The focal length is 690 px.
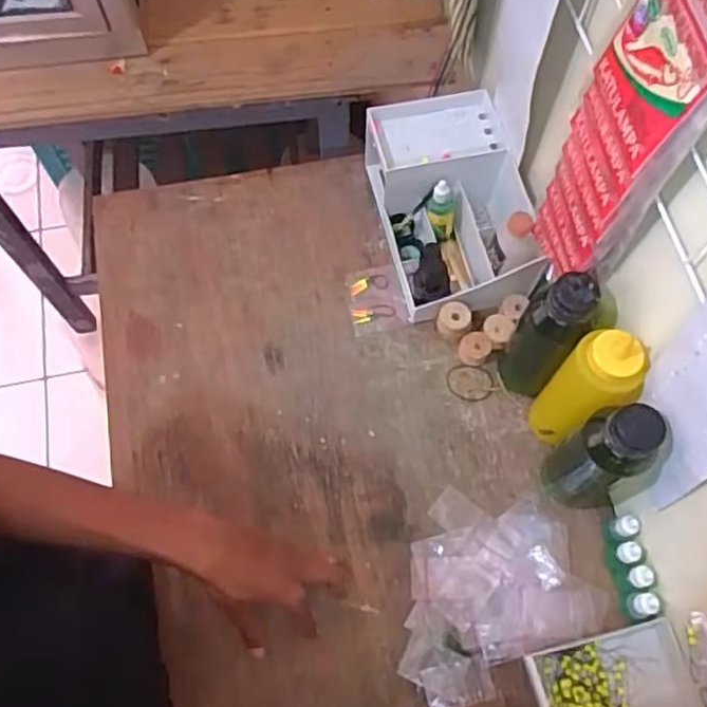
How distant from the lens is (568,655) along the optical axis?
642 mm

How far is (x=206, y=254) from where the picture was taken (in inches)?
31.86

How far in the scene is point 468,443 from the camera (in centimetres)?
72.8

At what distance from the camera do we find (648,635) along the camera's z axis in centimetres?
65.4

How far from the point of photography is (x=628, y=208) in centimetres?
51.4

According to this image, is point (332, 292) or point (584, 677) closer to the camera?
point (584, 677)

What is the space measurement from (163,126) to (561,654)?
0.72 metres

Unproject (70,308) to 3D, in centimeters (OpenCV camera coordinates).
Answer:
(-50.2, -8.1, 122.8)

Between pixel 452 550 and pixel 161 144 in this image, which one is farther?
pixel 161 144

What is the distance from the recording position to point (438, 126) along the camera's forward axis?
79.6cm

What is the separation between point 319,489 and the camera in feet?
2.32

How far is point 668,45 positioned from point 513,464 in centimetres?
42.7

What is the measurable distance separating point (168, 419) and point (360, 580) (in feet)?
0.86

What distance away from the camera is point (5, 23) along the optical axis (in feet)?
2.47

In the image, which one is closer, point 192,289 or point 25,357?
point 192,289

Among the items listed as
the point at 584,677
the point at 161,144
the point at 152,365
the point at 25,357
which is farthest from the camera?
the point at 25,357

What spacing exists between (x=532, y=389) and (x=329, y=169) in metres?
0.37

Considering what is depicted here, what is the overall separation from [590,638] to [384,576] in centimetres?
19.6

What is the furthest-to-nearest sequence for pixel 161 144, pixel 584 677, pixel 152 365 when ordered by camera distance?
1. pixel 161 144
2. pixel 152 365
3. pixel 584 677

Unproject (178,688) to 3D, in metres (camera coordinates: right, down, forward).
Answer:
(-0.159, 0.303, 0.632)

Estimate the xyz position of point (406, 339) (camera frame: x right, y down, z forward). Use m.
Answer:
(0.059, -0.016, 0.772)

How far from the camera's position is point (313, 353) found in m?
0.77

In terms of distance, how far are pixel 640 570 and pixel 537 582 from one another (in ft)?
0.31
